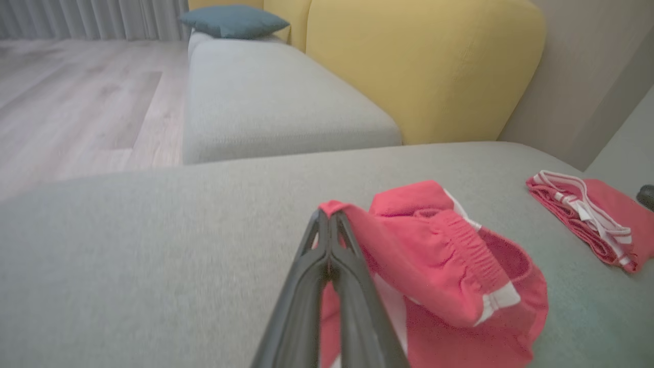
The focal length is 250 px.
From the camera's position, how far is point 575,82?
23.93 inches

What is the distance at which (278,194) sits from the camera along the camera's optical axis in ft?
1.083

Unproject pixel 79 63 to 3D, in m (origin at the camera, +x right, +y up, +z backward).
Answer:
(-1.941, 1.035, -1.836)

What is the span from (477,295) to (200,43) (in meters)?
1.612

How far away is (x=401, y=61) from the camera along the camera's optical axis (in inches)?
28.75

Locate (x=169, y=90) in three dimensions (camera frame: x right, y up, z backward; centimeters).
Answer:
(-102.5, 68.5, -158.7)

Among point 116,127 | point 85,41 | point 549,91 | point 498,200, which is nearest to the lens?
point 498,200

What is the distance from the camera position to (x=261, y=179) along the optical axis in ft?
1.173

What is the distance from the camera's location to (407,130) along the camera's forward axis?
2.431ft

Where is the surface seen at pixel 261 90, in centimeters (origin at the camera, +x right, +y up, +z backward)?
(-18.0, 28.8, -68.2)

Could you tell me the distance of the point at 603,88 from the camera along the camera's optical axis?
559 mm

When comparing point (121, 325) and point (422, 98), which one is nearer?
point (121, 325)

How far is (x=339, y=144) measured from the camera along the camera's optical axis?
62.3 cm

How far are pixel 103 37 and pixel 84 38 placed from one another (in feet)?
0.614

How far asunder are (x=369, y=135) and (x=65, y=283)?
2.006 feet

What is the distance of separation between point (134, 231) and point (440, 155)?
0.497 metres

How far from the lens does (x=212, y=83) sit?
71.8cm

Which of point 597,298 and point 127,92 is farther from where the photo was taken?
point 127,92

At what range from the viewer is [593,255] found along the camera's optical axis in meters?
0.315

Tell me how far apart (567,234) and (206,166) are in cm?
53.5

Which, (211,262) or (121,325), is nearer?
(121,325)

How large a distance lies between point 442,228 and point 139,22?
3.801m

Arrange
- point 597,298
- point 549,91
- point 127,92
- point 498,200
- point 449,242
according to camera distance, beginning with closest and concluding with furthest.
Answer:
1. point 449,242
2. point 597,298
3. point 498,200
4. point 549,91
5. point 127,92
